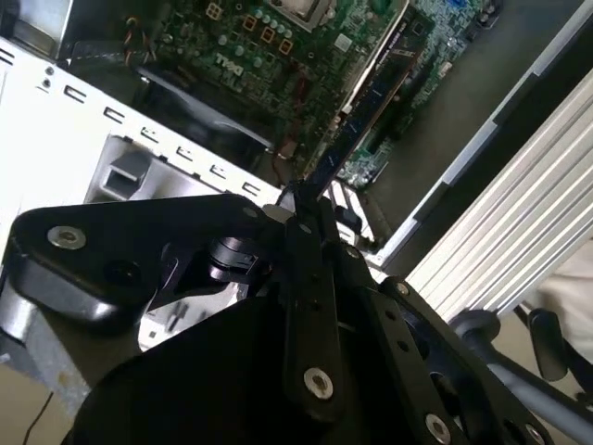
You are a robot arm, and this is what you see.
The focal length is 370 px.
Input: How far from the surface at (305, 305) is the surface at (352, 104)? (Unit: m) Roughly is fine.
Output: 0.24 meters
Input: What's the depth of the surface at (305, 305) in this frame? (Unit: m) Roughly is fine.
Output: 0.08 meters
Input: Give the 3D distance separating the surface at (199, 277) and the surface at (145, 69). (Unit: m) Roughly is fine.
Output: 0.16 meters
Input: What's farther from the viewpoint: the surface at (145, 69) or the surface at (290, 108)?
Output: the surface at (290, 108)
Input: Say the depth of the surface at (352, 104). (Unit: m) Roughly is fine.
Output: 0.29 meters
Input: how far away is the surface at (303, 331) from the camera in this shot
(Unit: m) Roughly is fine.
Output: 0.07 meters
Input: Camera-to-surface at (199, 277) range? (Unit: m) Roughly is fine.
Output: 0.10 meters
